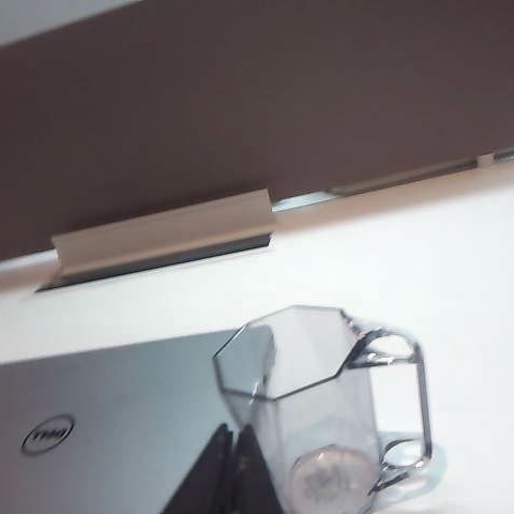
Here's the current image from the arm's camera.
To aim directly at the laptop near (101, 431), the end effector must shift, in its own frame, down.
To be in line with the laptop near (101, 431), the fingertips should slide 0.13 m left.
